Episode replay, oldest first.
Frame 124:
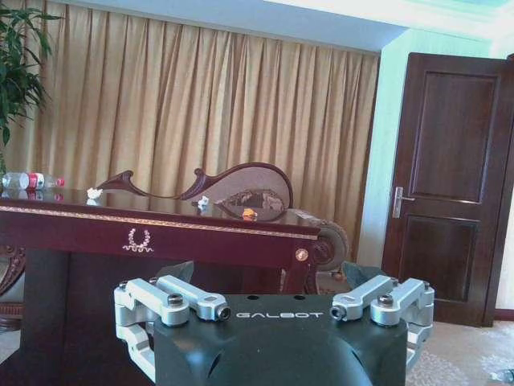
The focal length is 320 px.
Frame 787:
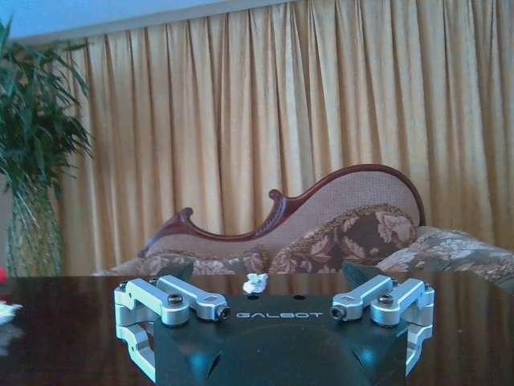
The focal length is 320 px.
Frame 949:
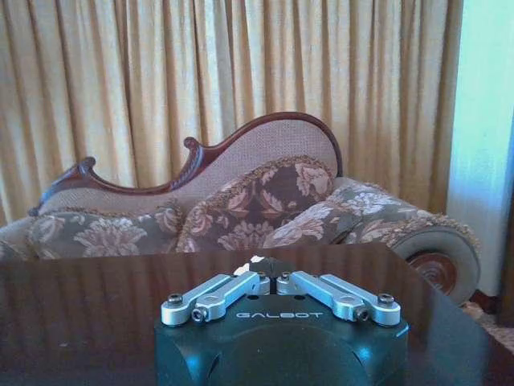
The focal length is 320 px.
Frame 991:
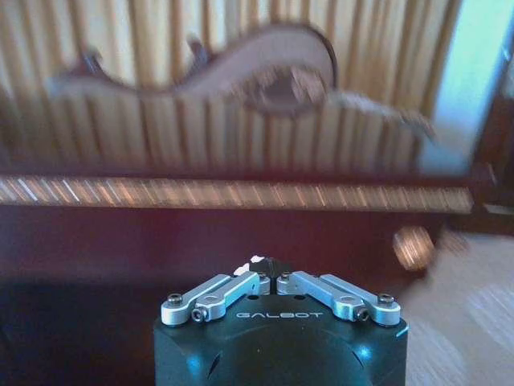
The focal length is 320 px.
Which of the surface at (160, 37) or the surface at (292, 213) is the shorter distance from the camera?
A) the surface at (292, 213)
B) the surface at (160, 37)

A

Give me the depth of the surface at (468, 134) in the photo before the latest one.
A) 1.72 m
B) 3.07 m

A

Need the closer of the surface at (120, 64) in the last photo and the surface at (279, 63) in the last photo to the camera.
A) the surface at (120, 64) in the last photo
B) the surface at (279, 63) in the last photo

B

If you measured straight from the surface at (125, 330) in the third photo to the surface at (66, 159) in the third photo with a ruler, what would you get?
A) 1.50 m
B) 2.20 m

B

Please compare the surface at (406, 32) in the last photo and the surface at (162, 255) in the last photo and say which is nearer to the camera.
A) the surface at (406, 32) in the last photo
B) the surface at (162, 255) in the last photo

B

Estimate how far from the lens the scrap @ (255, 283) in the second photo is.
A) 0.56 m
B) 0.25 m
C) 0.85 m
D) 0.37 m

A

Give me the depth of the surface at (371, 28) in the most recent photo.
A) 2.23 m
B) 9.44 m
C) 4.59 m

A

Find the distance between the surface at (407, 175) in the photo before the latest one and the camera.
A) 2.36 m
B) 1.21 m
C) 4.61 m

A

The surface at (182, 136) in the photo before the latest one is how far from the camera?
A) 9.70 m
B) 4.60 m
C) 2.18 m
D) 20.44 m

C

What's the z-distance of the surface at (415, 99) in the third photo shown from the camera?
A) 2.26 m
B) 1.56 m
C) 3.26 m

A

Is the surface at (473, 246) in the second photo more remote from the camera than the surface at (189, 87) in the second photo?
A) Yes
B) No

B

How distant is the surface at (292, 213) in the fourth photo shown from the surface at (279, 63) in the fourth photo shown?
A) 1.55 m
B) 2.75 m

A

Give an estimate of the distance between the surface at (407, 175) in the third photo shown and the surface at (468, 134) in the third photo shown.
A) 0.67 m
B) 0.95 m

A

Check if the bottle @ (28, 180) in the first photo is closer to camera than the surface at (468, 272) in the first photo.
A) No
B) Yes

B

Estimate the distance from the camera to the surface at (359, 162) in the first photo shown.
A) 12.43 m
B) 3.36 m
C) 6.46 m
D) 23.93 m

B

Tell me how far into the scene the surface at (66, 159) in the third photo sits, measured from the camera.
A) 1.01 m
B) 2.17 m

B

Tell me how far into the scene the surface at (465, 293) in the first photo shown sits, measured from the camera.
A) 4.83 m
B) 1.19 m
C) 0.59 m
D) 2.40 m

D

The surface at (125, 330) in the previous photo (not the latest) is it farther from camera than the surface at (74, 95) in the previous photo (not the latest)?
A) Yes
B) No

B

